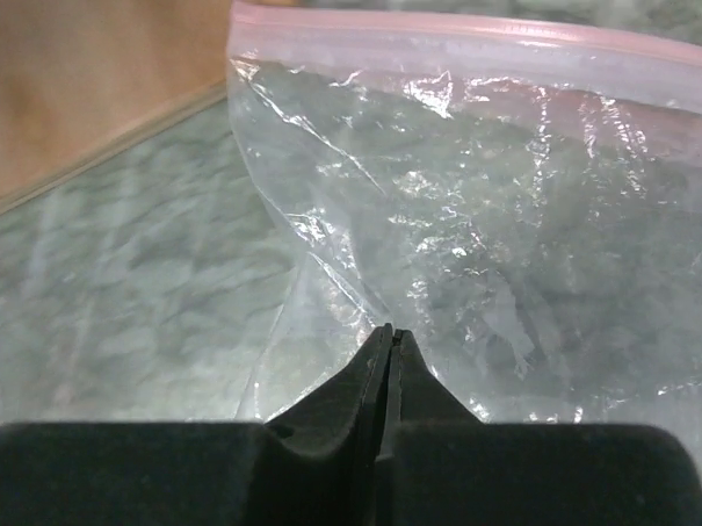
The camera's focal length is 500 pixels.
does the wooden board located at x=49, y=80 fall within 80 millimeters of gripper tips
Reply YES or NO.
Answer:
NO.
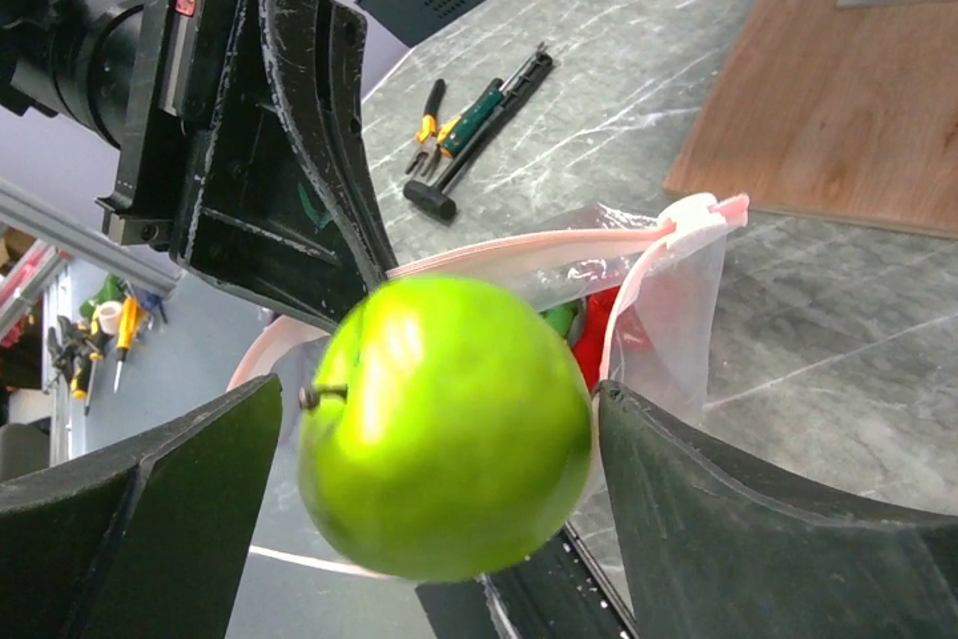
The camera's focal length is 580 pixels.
does the fruit fall within 50 millimeters of gripper tips
Reply YES or NO.
Answer:
YES.
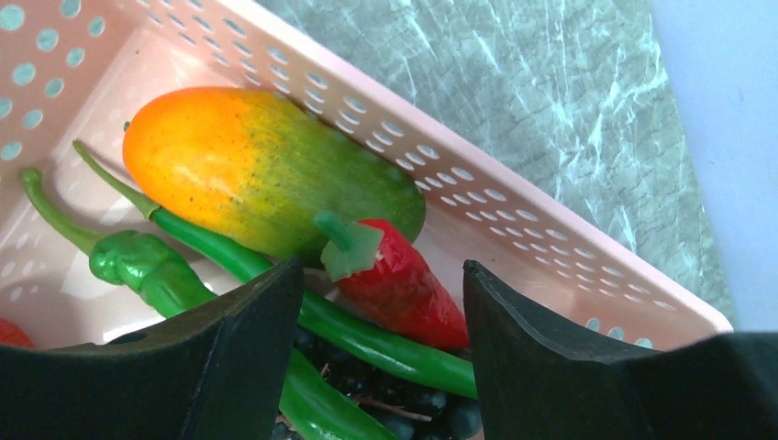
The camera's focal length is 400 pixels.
does the pink basket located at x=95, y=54 fall within 310 millimeters of gripper tips
Reply YES or NO.
Answer:
YES.
